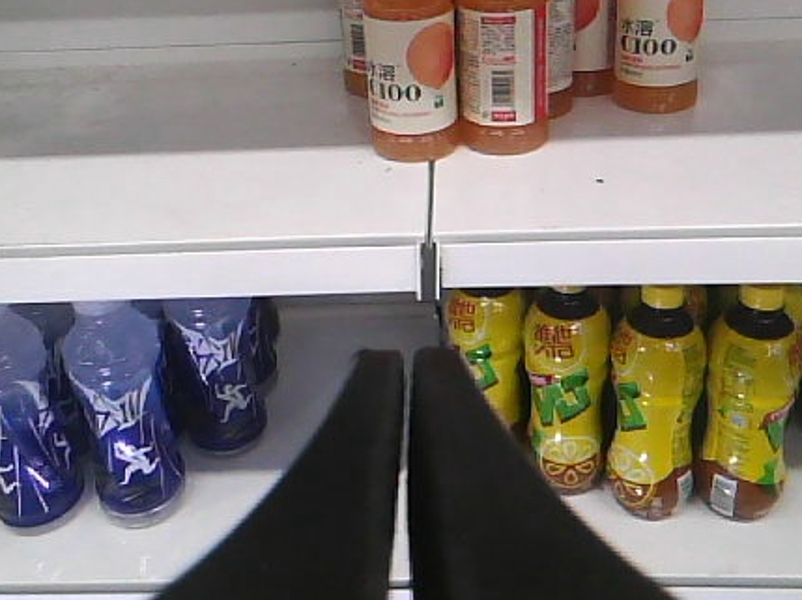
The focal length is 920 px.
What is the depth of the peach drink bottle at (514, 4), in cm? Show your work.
Actual size ≈ 5.8 cm
Edges: (458, 4), (546, 4)
Apparent size = 546 - 458 = 88 px
Depth = focal length * actual size / apparent size = 920 * 5.8 / 88 = 60.6 cm
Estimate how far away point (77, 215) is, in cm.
60.7
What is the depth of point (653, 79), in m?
0.691
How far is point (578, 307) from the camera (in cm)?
68.7
